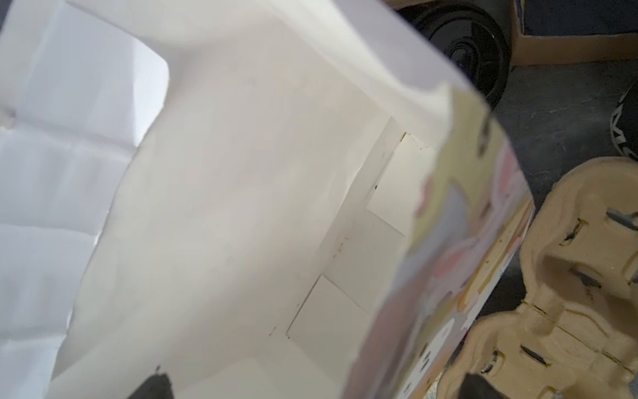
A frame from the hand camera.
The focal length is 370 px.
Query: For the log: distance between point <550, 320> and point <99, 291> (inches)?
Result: approx. 10.4 inches
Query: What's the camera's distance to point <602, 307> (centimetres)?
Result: approx. 24.2 centimetres
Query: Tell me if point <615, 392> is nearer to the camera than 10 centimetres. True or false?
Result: false
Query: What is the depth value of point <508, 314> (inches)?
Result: approx. 10.1 inches
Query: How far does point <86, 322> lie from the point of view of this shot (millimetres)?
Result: approx. 144 millimetres
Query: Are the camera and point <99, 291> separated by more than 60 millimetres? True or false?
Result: true
